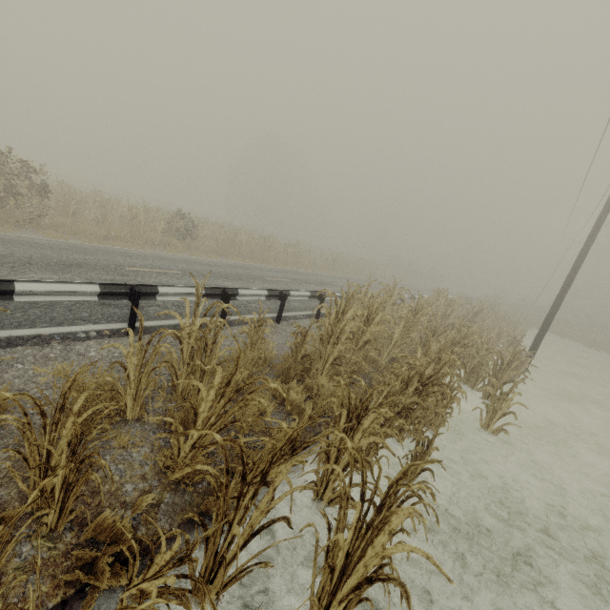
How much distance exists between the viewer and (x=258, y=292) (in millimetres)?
8008

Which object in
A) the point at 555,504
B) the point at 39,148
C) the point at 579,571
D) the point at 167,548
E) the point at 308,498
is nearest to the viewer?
the point at 167,548

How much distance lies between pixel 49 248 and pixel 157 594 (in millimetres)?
9797

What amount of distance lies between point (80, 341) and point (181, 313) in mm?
2237

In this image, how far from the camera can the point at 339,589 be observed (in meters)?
2.33

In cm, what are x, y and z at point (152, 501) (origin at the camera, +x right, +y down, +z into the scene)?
(-131, 169, 262)

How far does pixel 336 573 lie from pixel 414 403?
3151 millimetres

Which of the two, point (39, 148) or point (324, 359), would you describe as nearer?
point (324, 359)

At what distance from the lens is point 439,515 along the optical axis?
430 cm

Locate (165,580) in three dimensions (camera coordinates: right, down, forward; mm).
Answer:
(-825, 1631, 1803)

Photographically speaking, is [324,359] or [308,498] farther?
[324,359]

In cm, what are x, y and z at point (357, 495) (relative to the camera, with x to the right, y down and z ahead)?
(73, 262, 420)

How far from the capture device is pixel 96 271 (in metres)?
7.82

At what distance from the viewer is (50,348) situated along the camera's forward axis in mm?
4508

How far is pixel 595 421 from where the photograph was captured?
1042cm

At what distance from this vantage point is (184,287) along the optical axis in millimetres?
6316

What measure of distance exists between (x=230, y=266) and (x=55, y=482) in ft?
41.6

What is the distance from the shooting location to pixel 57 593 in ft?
7.04

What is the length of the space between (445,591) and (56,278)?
8.45m

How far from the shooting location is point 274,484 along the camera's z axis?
215 centimetres

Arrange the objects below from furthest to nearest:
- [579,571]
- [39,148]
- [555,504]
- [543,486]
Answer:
[39,148], [543,486], [555,504], [579,571]

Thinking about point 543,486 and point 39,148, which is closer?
point 543,486
